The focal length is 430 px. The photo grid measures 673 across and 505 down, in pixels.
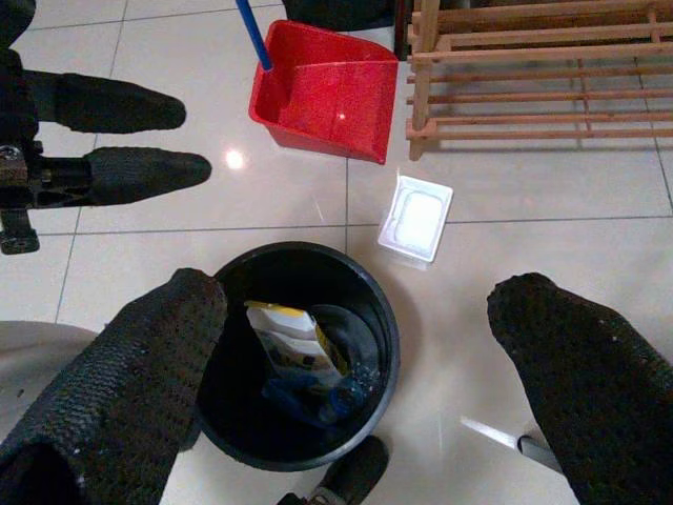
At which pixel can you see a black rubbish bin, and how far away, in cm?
[392, 338], 46.4 cm

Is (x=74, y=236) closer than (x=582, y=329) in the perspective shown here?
No

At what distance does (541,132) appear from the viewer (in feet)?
2.371

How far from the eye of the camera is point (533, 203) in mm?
723

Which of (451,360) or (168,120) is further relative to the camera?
(451,360)

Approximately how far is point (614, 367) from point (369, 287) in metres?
0.432

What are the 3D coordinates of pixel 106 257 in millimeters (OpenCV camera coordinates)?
(-434, 18, 794)

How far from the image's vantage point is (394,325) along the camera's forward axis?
466 mm

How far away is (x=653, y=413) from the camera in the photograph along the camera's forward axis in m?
0.060

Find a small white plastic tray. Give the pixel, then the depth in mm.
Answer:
[416, 218], 742 mm

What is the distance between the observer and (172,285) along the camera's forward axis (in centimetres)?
8.8

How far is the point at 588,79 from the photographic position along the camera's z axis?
74.3 cm

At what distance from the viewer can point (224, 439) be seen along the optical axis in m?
0.451

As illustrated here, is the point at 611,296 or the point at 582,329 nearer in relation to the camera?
the point at 582,329

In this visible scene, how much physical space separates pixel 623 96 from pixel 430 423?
625 millimetres

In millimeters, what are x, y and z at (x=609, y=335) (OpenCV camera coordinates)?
(45, 14, 68)

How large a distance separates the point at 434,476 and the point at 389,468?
6.7 centimetres

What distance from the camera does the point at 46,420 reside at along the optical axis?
0.056 m
